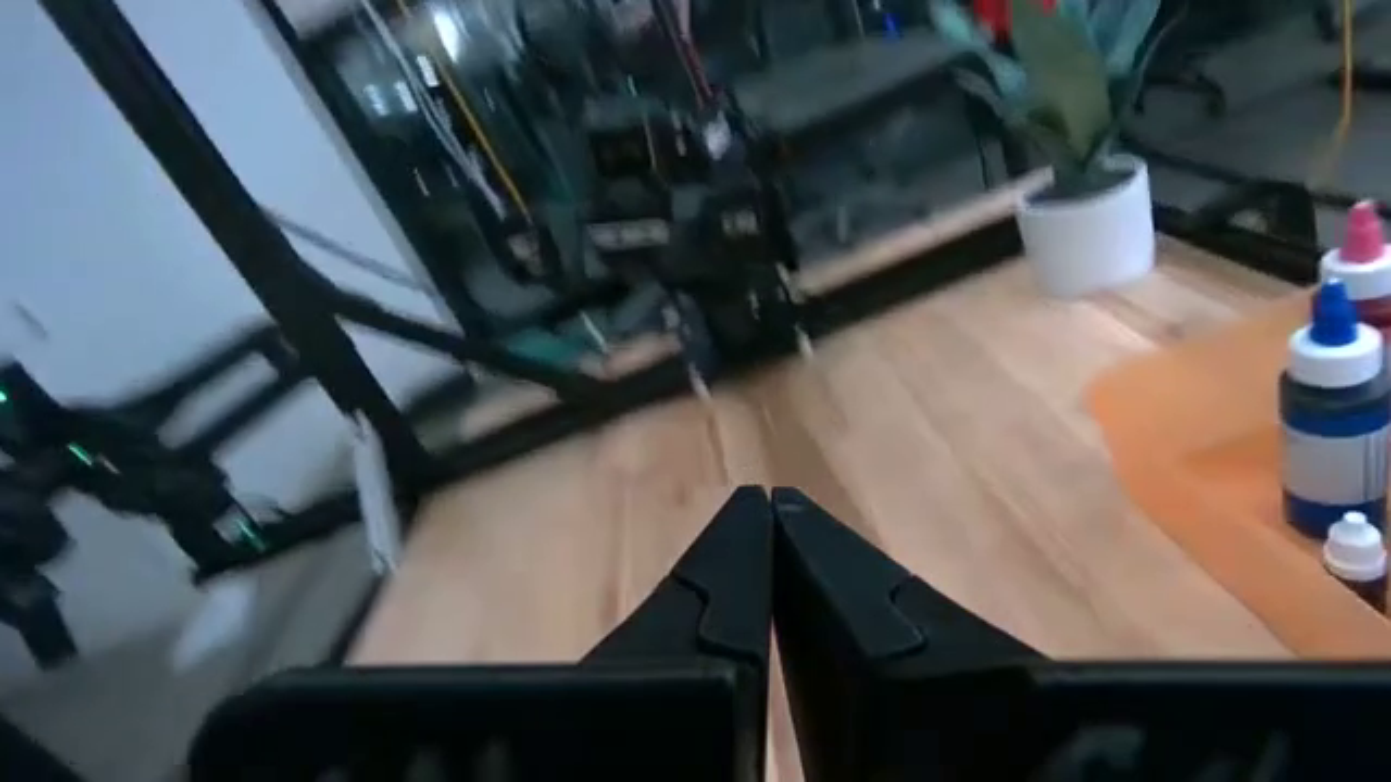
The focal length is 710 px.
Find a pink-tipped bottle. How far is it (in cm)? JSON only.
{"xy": [1359, 261], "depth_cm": 30.0}
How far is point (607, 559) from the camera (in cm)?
49.0
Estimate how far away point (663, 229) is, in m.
0.481
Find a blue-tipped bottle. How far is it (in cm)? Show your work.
Pixel: (1335, 387)
Edge pixels: (1335, 281), (1335, 520)
Size in the image = 520 - 281 = 239 px
True size ≈ 10.3 cm
Distance from the camera = focal length × true size / size in the image = 710 × 10.3 / 239 = 30.6 cm
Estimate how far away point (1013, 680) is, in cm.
3.7
